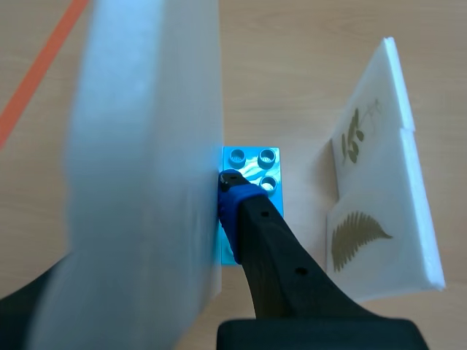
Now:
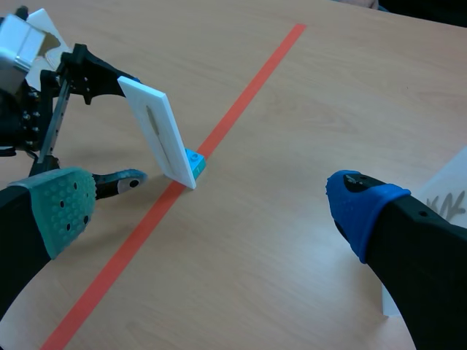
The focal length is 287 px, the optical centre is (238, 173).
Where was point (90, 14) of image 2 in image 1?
out of view
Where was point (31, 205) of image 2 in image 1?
on the gripper
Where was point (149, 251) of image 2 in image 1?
out of view
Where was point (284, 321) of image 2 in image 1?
out of view
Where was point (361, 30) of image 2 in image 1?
out of view
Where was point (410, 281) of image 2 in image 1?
on the gripper
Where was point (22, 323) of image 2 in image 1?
out of view
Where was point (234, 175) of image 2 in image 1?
[22, 199]
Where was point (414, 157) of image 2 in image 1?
[264, 99]
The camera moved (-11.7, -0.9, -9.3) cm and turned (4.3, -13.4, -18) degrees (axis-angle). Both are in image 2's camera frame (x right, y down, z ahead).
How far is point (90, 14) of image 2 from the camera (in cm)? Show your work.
Match in image 1: out of view, so can't triangulate
Depth ≈ 58.5 cm
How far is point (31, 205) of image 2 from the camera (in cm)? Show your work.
Match in image 1: it moves with the camera, so can't triangulate
Depth ≈ 8.0 cm
